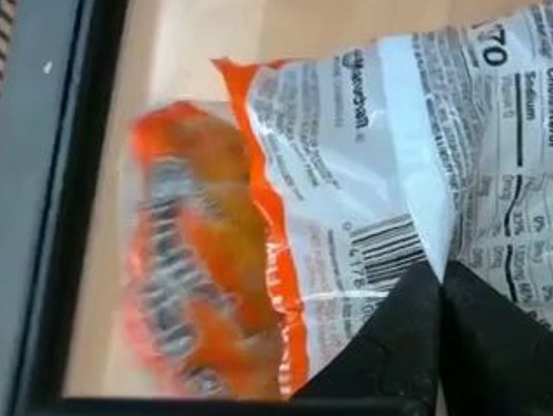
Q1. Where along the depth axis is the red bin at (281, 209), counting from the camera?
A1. This image doesn't seem to have a red bin in it.

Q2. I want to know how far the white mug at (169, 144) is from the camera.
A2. No white mug in view, so I can't say.

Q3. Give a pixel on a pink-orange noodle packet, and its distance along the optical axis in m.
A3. (517, 126), 0.112 meters

